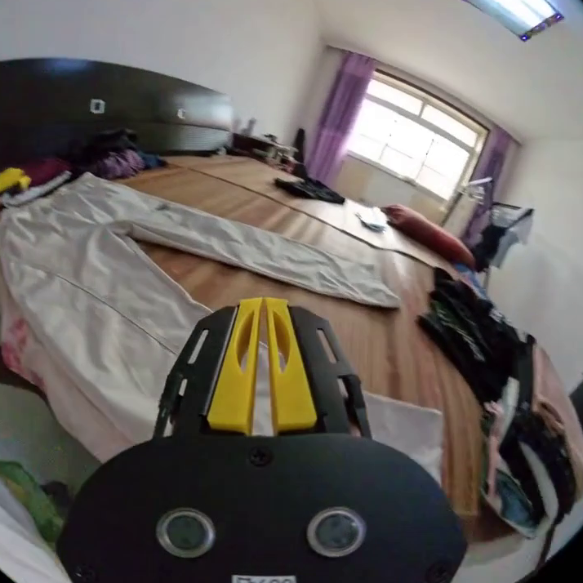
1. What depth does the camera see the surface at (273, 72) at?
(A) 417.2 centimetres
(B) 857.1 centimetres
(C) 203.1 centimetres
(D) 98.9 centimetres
C
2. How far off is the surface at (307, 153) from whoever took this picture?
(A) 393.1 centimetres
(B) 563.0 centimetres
A
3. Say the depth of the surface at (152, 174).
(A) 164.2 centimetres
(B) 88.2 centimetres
B
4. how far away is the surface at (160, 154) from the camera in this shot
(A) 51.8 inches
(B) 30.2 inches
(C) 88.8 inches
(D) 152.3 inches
A
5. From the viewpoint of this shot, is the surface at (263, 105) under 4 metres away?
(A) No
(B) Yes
B
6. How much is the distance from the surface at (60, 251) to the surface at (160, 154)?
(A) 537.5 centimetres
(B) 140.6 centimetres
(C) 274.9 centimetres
B
